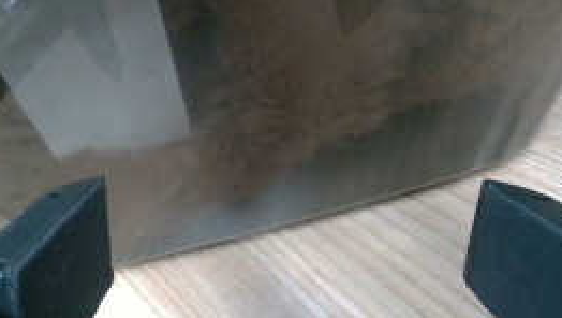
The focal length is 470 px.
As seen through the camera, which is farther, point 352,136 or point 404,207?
point 404,207

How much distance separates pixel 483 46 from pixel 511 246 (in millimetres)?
58

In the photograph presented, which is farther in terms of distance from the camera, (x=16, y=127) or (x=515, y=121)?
(x=515, y=121)

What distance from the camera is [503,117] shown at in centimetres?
14.9

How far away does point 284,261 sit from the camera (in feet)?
0.550

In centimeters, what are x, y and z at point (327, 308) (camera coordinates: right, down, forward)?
(1.5, 5.0, 15.4)

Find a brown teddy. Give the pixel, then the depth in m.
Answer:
(292, 76), 0.119 m

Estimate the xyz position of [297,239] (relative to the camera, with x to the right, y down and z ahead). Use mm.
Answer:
(6, 30, 172)

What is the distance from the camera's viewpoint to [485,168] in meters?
0.173

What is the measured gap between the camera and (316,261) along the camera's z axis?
0.165 metres

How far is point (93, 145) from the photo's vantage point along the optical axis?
0.106 metres

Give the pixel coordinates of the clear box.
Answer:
(237, 89)

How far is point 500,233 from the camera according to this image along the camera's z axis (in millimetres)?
91

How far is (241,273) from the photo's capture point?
0.168 meters

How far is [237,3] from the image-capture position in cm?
9.5

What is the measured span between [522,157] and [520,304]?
102mm

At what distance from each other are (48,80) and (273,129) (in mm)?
63

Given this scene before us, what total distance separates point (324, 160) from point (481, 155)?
5.6cm

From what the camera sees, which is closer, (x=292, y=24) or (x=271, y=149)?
(x=292, y=24)
